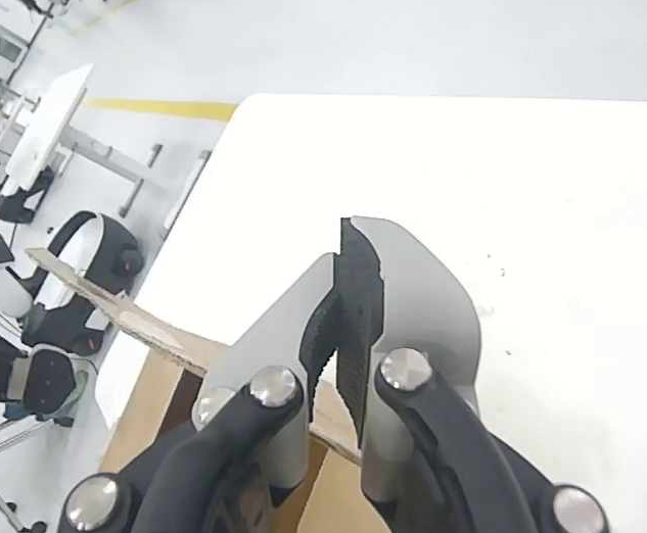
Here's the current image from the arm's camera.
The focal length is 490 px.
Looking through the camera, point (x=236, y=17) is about 112.2 in away.
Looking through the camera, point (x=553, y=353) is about 13.2 in away.
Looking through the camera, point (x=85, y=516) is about 2.7 in away.
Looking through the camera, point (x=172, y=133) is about 111.5 in away.
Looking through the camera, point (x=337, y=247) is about 21.4 in away.
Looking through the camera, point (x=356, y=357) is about 4.4 in away.
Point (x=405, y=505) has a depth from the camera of 3.4 in.
